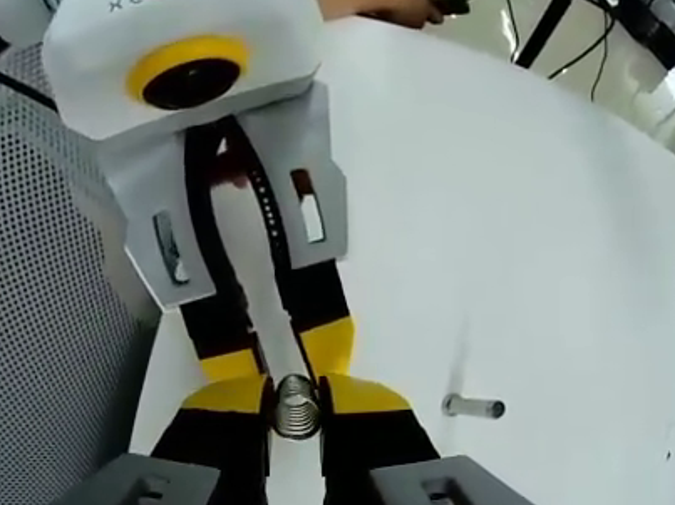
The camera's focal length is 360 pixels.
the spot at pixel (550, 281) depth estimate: 27.8 centimetres
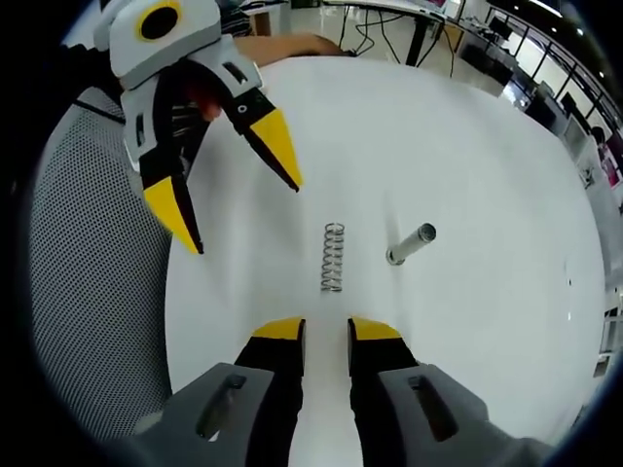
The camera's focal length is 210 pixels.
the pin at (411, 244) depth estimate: 12.4 centimetres
